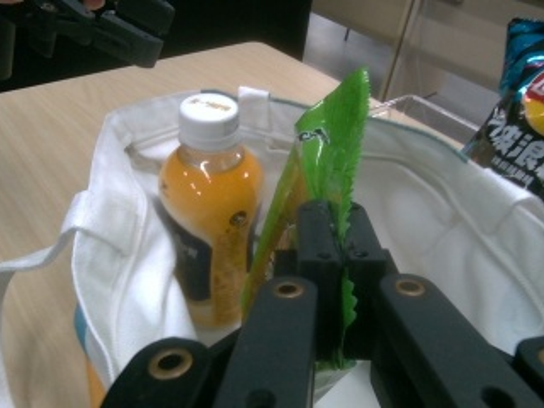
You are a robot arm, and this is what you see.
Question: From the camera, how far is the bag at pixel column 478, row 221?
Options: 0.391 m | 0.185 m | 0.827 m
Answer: 0.185 m

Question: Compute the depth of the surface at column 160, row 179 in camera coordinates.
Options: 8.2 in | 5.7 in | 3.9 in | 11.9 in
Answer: 8.2 in

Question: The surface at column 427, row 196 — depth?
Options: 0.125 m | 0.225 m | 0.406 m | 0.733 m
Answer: 0.225 m

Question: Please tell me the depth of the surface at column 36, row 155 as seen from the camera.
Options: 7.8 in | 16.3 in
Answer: 16.3 in

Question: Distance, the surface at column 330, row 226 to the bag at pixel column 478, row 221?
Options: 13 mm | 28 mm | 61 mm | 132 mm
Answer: 132 mm

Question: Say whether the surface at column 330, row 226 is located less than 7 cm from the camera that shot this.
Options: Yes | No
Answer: No

